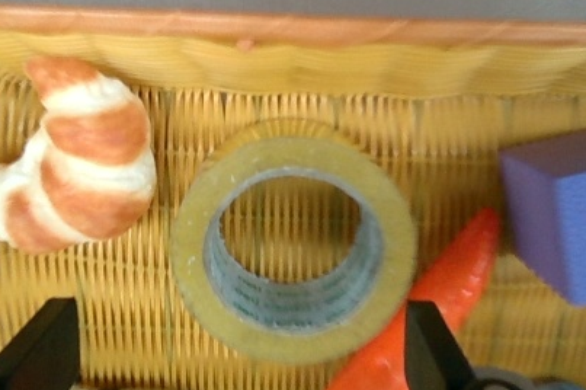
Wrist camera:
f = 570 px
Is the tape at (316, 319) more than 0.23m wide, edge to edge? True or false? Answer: False.
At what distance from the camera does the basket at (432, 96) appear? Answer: 0.29m.
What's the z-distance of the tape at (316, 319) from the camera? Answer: 0.27m.
